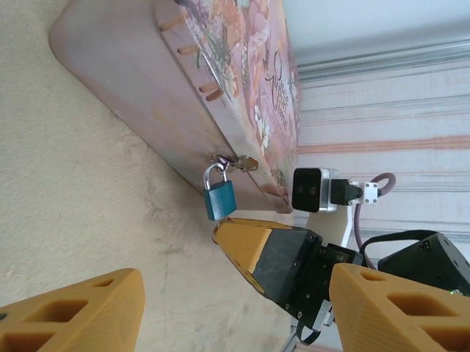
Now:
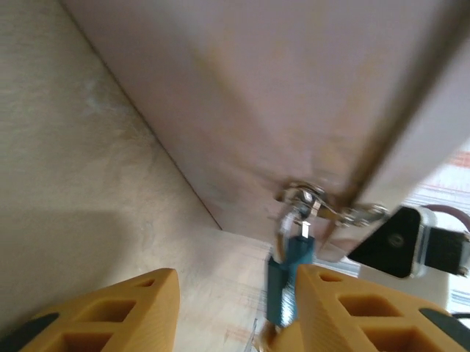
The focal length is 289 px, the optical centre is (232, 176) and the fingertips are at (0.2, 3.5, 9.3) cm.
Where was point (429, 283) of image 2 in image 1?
[340, 215]
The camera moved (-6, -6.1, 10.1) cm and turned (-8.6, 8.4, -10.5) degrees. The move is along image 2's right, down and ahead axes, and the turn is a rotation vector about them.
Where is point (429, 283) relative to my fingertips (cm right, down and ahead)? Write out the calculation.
In image 1: (340, 215)
Lens distortion: small
With the camera's turn undone = (340, 215) rotated by (8.6, -8.4, 10.5) degrees = (289, 185)
Parallax in x = 289 - 429 = -140 px
Pixels from centre = 289 - 232 = 57 px
Depth = (focal length × move right - pixels from centre × move ahead) / parallax = (289 × (-6) - 57 × 10.1) / (-140) = (-1734 - 575.7) / (-140) = -2309.7 / (-140) = 16.5 cm
Right of the camera ≈ 11.5 cm
Down from the camera ≈ 6.2 cm
From the fingertips = (right, down, depth) - fingertips = (11.5, 6.2, 16.5) - (0.2, 3.5, 9.3) = (11.3, 2.7, 7.2) cm
Between the fingers? no
